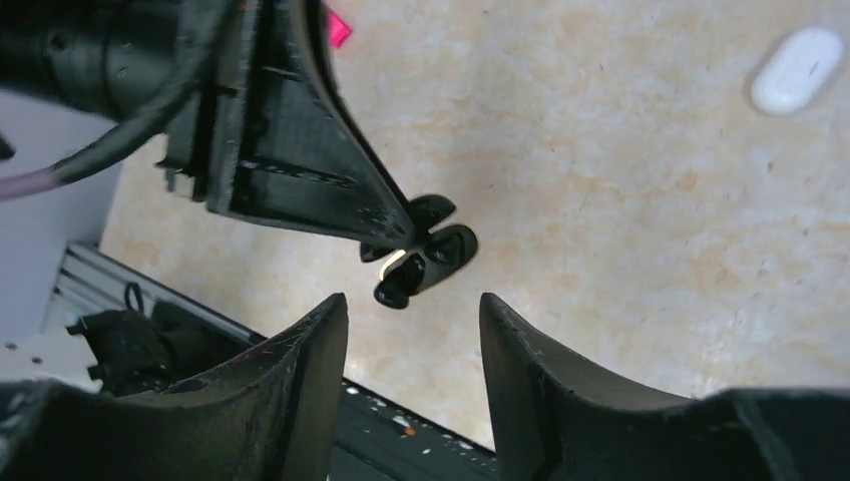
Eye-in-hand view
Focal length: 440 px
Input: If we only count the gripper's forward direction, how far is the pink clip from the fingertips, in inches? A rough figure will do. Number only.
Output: 16
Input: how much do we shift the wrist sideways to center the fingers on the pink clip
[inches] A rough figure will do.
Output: 3 to the left
